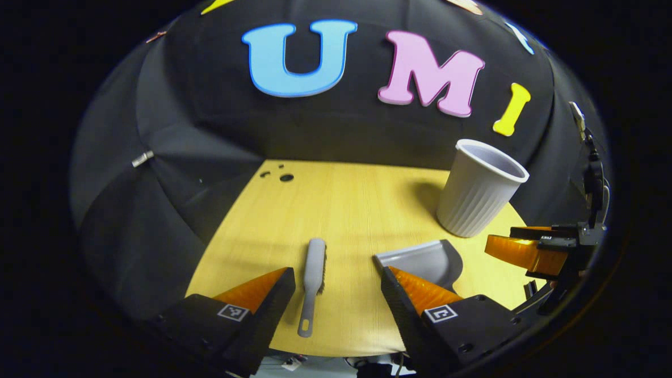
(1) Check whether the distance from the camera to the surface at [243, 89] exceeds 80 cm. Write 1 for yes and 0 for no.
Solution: 0
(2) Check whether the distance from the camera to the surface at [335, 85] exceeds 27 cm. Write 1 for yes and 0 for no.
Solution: 1
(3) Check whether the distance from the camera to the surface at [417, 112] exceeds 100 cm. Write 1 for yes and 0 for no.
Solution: 0
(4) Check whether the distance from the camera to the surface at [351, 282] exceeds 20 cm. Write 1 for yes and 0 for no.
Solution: 1
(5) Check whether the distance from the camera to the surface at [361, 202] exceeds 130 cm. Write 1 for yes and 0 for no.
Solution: 0
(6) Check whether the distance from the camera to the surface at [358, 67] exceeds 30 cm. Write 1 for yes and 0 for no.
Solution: 1
